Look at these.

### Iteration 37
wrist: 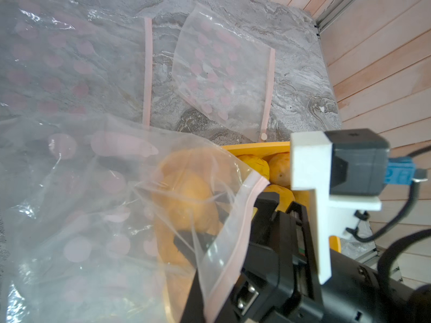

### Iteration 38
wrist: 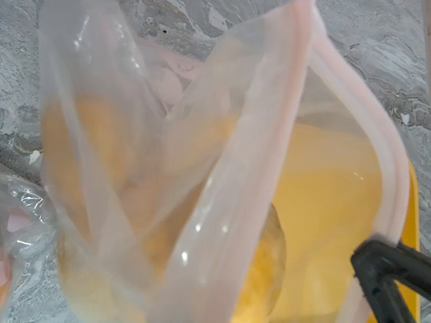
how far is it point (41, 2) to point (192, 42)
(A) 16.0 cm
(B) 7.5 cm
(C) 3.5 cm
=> (A) 16.0 cm
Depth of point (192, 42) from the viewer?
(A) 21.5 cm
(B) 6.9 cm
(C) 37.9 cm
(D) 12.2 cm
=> (C) 37.9 cm
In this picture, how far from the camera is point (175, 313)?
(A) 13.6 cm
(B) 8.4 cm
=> (B) 8.4 cm
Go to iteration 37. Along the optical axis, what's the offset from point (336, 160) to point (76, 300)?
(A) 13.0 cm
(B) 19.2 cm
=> (A) 13.0 cm
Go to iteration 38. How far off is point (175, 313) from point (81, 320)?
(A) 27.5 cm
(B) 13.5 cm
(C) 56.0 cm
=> (A) 27.5 cm
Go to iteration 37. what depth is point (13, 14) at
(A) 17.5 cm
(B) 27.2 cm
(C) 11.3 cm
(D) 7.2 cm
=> (B) 27.2 cm
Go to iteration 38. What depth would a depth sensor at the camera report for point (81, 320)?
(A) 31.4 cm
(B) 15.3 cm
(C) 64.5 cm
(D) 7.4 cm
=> (A) 31.4 cm
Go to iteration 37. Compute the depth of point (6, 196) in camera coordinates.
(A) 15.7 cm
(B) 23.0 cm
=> (B) 23.0 cm
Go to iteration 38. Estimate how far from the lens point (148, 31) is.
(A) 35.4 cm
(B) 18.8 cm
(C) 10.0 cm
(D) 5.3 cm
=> (A) 35.4 cm
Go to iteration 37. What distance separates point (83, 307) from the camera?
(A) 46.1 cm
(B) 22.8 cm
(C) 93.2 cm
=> (B) 22.8 cm
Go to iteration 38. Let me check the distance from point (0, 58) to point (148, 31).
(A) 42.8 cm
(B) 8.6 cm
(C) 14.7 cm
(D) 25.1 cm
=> (C) 14.7 cm
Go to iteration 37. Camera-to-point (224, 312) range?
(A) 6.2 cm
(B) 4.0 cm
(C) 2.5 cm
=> (A) 6.2 cm
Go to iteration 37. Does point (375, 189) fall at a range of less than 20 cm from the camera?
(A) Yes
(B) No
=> (A) Yes
